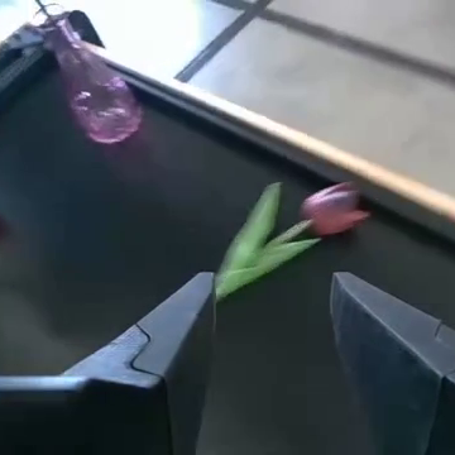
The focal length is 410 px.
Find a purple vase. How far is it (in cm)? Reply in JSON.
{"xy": [108, 111], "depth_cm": 44.4}
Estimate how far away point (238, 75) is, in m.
1.682
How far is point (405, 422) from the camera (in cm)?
7.1
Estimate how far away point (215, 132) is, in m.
0.452
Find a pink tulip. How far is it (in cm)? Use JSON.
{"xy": [331, 212], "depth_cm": 35.2}
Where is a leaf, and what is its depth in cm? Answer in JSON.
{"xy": [250, 239], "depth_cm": 36.5}
